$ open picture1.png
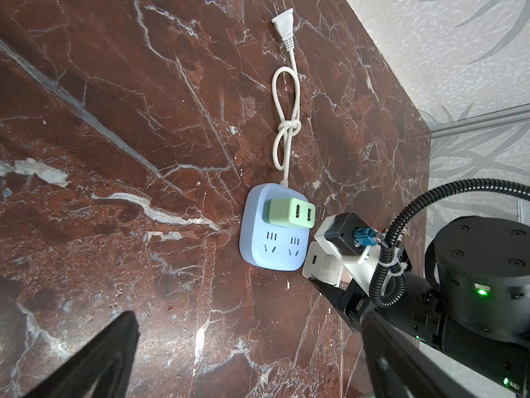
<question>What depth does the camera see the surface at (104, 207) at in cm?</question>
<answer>It's about 18.7 centimetres away.</answer>
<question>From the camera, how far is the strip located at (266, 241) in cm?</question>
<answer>It's 26.6 centimetres away.</answer>
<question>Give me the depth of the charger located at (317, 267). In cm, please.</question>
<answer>It's 32.6 centimetres away.</answer>
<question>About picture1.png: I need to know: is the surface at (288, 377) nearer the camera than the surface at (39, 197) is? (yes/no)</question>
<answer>No.</answer>
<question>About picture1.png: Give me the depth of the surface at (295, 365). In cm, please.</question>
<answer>Looks like 33.7 centimetres.</answer>
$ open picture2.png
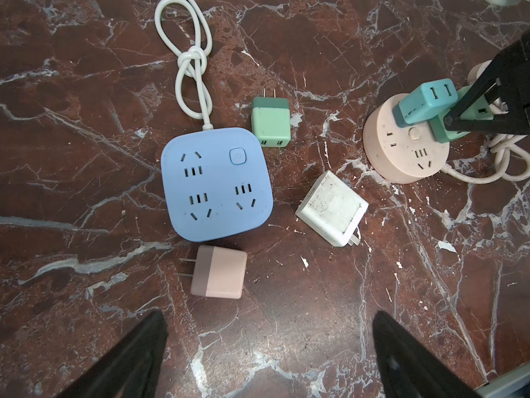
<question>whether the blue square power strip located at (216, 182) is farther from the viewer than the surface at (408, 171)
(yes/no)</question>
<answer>No.</answer>
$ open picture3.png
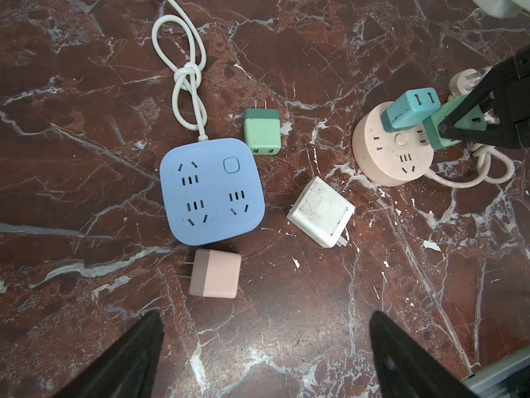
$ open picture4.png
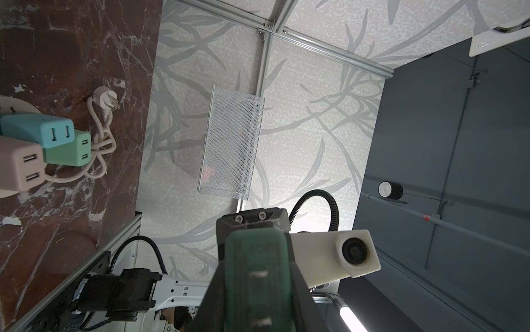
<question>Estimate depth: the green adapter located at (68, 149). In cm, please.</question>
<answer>22.9 centimetres, roughly.</answer>
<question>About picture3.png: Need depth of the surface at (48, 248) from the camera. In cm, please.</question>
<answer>Looks like 22.3 centimetres.</answer>
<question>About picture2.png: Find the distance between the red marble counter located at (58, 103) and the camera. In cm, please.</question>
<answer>Close to 23.3 centimetres.</answer>
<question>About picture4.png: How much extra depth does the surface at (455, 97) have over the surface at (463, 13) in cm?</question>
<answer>I'd say 164.5 centimetres.</answer>
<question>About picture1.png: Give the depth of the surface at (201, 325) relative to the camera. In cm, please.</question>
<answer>Depth: 24.3 centimetres.</answer>
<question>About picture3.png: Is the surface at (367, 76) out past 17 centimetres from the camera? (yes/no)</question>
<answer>Yes.</answer>
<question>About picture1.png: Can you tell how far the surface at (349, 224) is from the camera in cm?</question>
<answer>23.2 centimetres or so.</answer>
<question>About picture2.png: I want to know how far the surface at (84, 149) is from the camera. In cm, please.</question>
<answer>Somewhere near 23.0 centimetres.</answer>
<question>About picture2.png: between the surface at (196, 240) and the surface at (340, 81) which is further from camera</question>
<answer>the surface at (340, 81)</answer>
